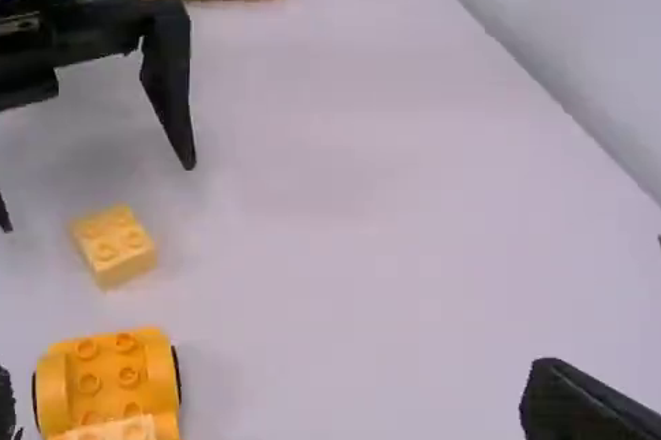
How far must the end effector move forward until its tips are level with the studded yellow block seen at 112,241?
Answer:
about 17 cm
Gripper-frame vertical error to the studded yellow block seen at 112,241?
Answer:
7 cm down
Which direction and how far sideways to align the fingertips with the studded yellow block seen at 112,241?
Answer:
8 cm to the left
